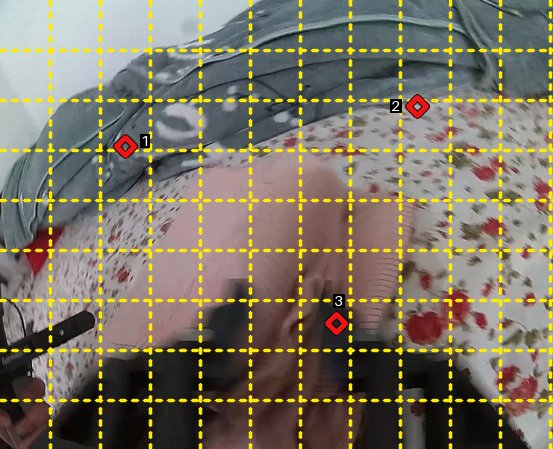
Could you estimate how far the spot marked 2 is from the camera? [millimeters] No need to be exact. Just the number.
257
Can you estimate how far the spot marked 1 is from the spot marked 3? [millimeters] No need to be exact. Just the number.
478
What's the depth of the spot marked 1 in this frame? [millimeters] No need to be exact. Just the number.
405
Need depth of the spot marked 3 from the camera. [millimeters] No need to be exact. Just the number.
91
